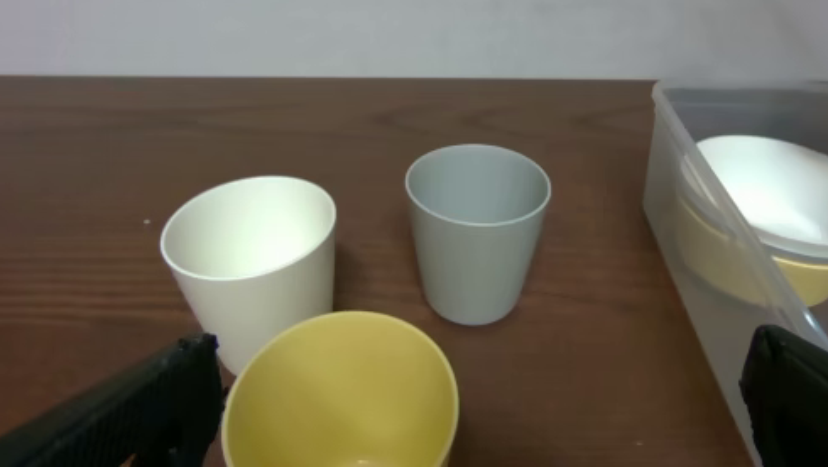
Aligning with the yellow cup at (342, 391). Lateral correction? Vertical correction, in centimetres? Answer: 5.3 centimeters left and 11.1 centimeters down to line up with the yellow cup at (342, 391).
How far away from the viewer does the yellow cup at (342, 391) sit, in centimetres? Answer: I'd estimate 22.5 centimeters.
